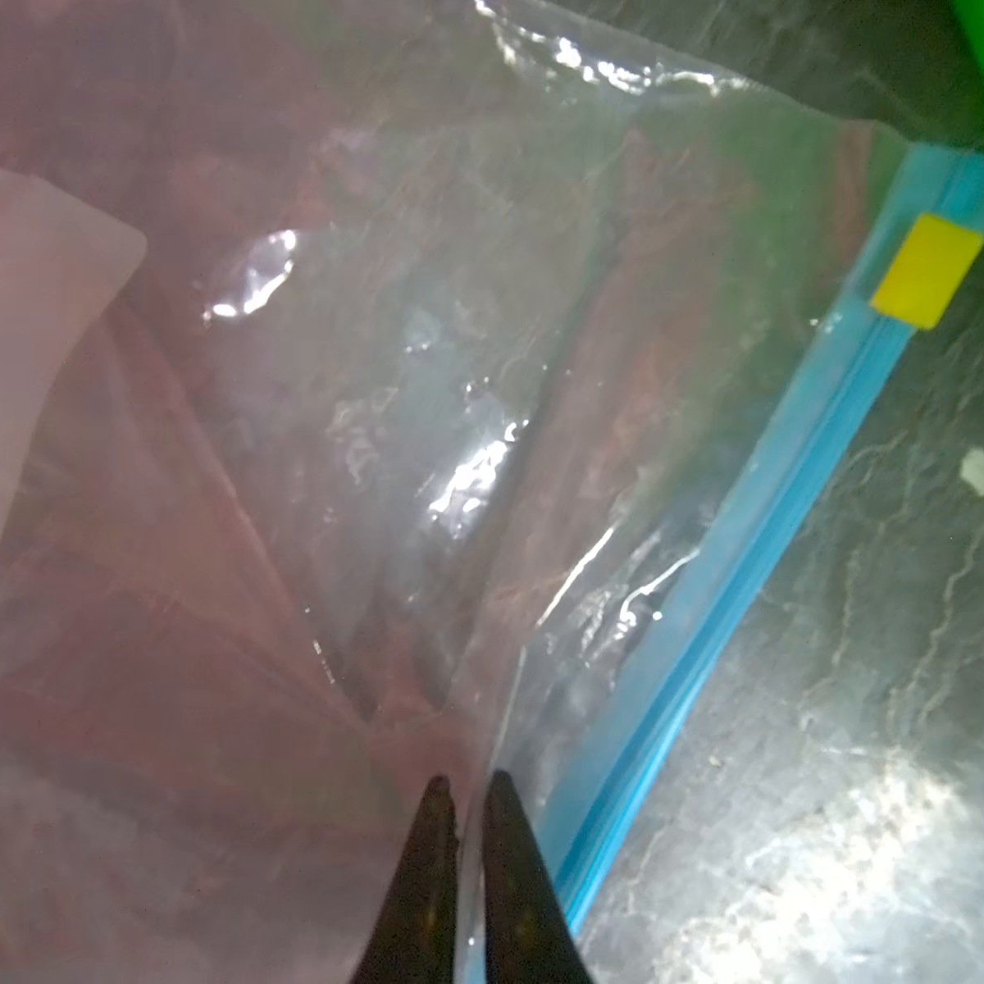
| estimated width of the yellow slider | 11 millimetres |
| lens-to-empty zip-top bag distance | 108 millimetres |
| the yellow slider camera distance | 95 millimetres |
